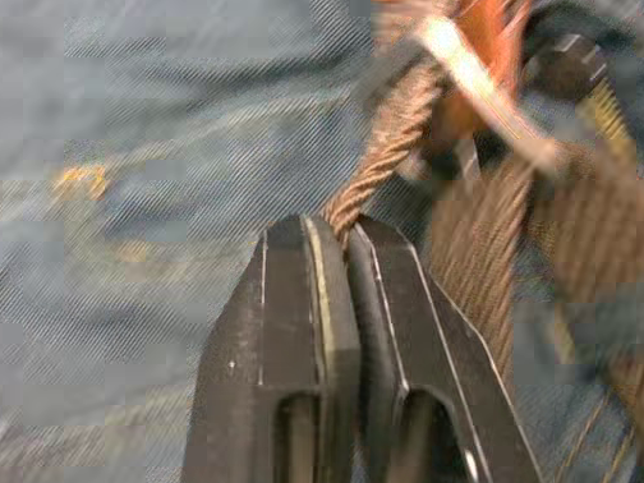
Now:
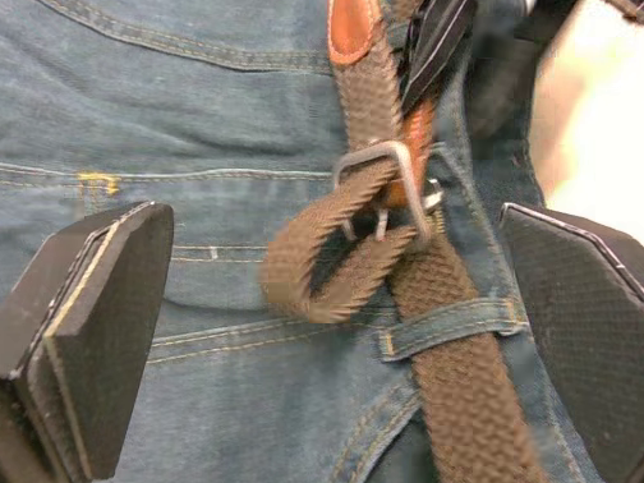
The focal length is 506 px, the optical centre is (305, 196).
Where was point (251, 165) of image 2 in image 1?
[273, 98]
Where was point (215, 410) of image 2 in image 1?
hidden
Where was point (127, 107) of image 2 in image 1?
[92, 63]
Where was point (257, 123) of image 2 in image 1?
[273, 31]
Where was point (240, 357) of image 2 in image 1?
hidden
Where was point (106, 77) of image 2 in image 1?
[57, 28]
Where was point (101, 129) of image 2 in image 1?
[67, 105]
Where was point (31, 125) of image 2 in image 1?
out of view
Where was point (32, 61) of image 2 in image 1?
out of view
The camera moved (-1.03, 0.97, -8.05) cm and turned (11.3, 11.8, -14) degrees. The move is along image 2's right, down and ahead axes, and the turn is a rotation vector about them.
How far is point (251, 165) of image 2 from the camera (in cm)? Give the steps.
Match in image 1: (273, 98)
Lens distortion: small
With the camera's turn undone = (273, 98) rotated by (-11.3, -11.8, 14) degrees = (181, 179)
Parallax in x = 181 - 251 = -70 px
Pixels from centre = 181 - 305 = -124 px
Depth = (focal length * move right - pixels from centre * move ahead) / parallax = (506 * (-1.03) - (-124) * (-8.05)) / (-70) = (-521.18 - 998.2) / (-70) = -1519.38 / (-70) = 21.7 cm
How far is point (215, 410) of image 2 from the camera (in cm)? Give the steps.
Match in image 1: hidden, so can't triangulate
Estimated depth: about 18.8 cm
